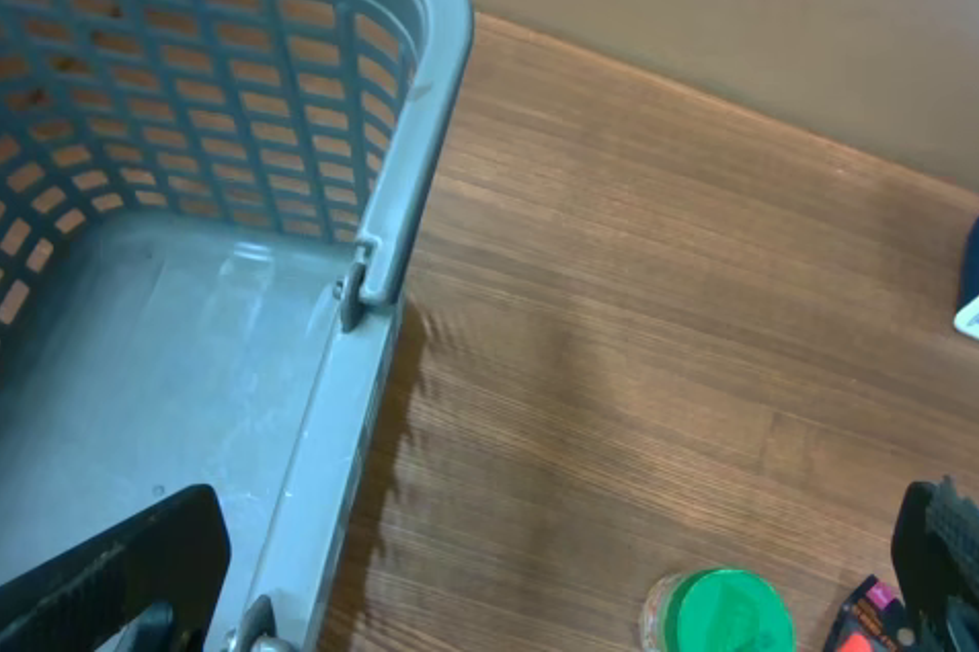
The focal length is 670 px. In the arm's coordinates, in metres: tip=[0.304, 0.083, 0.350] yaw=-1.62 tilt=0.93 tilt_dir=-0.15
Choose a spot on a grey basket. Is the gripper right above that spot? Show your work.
Grey basket: pixel (185, 68)
Where the gripper would land: (485, 595)
Offset right in the picture ≈ -0.170 m
Offset up in the picture ≈ 0.233 m
Picture right, in the arm's axes = (cos(yaw), sin(yaw)) = (cos(-1.62), sin(-1.62)) = (-0.049, -0.999)
Picture up, in the arm's axes = (-sin(yaw), cos(yaw)) = (0.999, -0.049)
Move = offset right × picture right + offset up × picture up = -0.170 × (-0.049, -0.999) + 0.233 × (0.999, -0.049) = (0.241, 0.158) m
Target = tip + move = (0.304, 0.083) + (0.241, 0.158) = (0.545, 0.241) m
Distance to move = √(0.241² + 0.158²) = 0.288 m
Lined up (within 0.02 m)? 0.288 ≥ 0.02, so no
